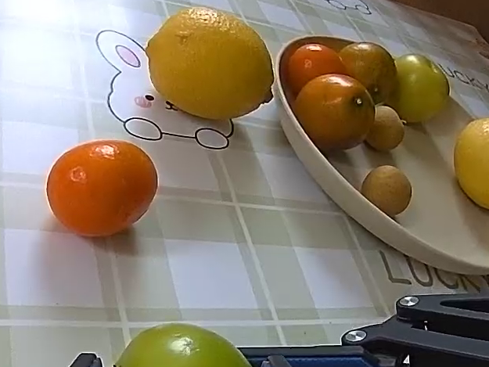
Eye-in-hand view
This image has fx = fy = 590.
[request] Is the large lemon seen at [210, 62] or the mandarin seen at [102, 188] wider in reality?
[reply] large lemon
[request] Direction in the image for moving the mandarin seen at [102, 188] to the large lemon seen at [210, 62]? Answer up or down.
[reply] up
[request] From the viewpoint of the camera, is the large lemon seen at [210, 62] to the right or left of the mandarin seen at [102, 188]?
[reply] right
